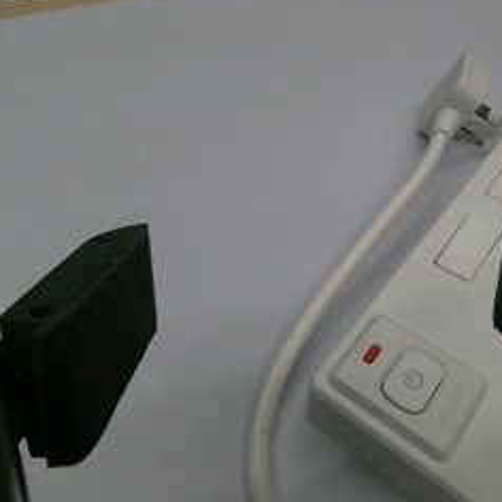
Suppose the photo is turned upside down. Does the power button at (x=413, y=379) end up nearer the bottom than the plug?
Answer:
no
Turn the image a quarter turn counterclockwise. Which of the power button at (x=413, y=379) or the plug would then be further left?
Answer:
the plug
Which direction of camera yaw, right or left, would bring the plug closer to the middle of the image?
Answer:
right
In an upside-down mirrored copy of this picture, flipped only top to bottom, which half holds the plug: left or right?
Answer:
right
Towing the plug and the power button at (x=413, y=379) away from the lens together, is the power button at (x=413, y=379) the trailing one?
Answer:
yes
